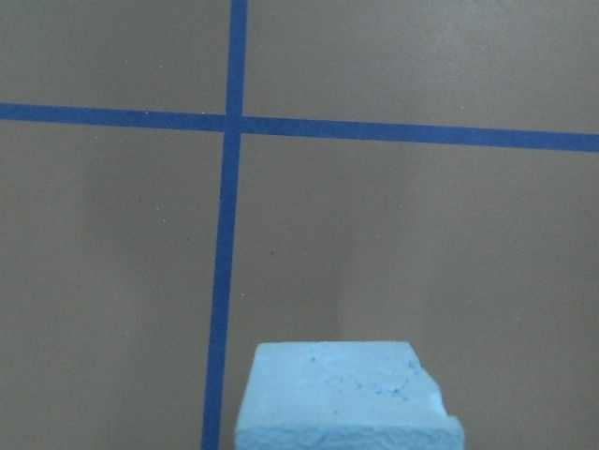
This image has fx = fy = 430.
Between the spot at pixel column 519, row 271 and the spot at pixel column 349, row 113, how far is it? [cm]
Approximately 12.9 cm.
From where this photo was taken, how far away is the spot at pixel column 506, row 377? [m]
Approximately 0.237 m.
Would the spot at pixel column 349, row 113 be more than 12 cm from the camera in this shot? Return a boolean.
True
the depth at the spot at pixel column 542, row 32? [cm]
Approximately 24.2 cm.
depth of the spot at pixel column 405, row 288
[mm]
Approximately 240 mm.
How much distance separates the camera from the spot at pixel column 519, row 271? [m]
Approximately 0.238 m.
